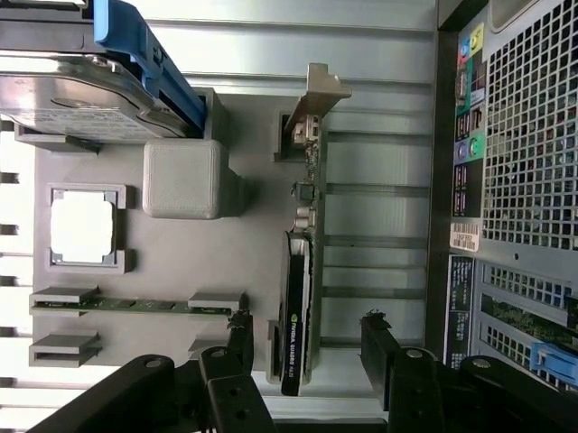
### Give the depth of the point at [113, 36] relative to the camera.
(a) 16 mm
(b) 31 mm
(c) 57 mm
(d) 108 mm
(d) 108 mm

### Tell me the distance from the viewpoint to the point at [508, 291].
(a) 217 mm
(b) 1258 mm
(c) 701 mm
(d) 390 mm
(a) 217 mm

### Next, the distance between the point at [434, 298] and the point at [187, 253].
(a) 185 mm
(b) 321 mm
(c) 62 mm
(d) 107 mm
(a) 185 mm

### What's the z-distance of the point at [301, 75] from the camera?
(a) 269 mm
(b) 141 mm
(a) 269 mm

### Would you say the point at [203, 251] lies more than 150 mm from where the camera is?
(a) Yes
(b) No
(a) Yes

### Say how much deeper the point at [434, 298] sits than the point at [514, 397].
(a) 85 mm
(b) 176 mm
(b) 176 mm

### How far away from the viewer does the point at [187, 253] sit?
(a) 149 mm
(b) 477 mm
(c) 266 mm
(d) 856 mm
(c) 266 mm

